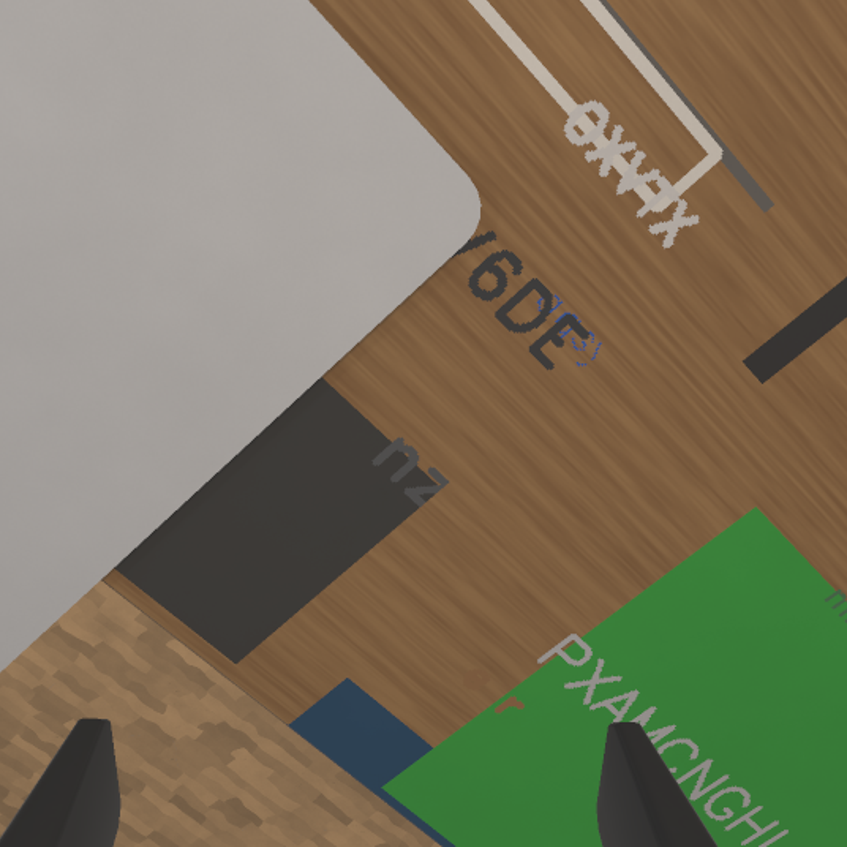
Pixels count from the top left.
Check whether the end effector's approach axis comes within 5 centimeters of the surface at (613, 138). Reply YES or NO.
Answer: NO.
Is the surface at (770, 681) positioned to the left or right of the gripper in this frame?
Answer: Right.
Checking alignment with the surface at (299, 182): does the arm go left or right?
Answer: Left.
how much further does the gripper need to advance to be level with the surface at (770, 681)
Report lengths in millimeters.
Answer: Approx. 183 millimeters.
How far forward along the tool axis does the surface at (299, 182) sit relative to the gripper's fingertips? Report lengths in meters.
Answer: Approx. 0.186 meters.
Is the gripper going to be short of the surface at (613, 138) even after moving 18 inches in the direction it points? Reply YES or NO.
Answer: NO.
